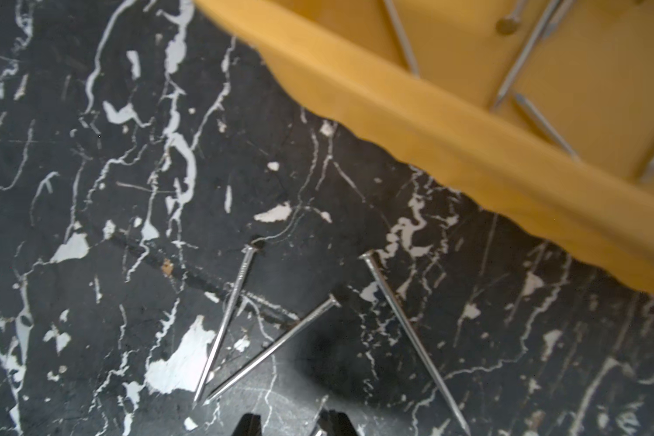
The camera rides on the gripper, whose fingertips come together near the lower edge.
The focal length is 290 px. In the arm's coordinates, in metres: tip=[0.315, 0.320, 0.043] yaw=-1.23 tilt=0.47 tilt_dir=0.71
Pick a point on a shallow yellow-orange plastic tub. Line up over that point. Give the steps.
Shallow yellow-orange plastic tub: at (611, 77)
Spot straight below the gripper: (308, 388)
Error right in the image ≈ 0.098 m
Error up in the image ≈ 0.105 m
Image right, in the arm's axes = (cos(yaw), sin(yaw)) = (cos(-1.23), sin(-1.23)) = (0.334, -0.942)
Image up, in the arm's axes = (-sin(yaw), cos(yaw)) = (0.942, 0.334)
Move = error right × image right + error up × image up = 0.098 × (0.334, -0.942) + 0.105 × (0.942, 0.334) = (0.132, -0.057) m
Target = tip + move = (0.315, 0.320) + (0.132, -0.057) = (0.447, 0.263) m
Length of the move = √(0.132² + (-0.057)²) = 0.144 m
Lined up to begin with (within 0.02 m)? 0.144 ≥ 0.02, so no
